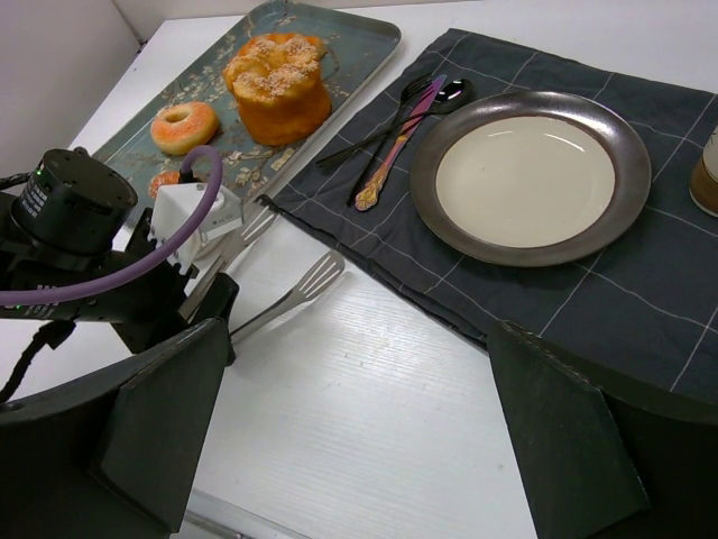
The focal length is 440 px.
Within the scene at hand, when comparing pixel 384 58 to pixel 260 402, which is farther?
pixel 384 58

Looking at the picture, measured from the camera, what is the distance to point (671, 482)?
62 millimetres

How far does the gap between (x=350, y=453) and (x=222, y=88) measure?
1.842 ft

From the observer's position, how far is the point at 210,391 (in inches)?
5.31

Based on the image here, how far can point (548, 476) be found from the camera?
10.3 cm

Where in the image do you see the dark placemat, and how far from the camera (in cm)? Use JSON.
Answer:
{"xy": [539, 282], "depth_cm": 38.8}

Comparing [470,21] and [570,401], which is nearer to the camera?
[570,401]

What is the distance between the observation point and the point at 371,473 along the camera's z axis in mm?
355

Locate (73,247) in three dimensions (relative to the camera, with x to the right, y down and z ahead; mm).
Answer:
(-171, -12, 266)

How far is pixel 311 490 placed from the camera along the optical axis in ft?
1.183

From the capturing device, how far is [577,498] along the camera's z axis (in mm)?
89

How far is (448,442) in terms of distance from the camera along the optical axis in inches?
13.83

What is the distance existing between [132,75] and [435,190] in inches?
24.68

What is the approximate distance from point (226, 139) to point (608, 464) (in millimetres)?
609

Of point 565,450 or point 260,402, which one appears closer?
point 565,450

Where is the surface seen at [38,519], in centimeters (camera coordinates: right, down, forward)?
(-4.9, 3.9, 6.7)

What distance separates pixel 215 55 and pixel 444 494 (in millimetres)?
715

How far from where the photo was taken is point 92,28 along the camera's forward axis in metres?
0.810
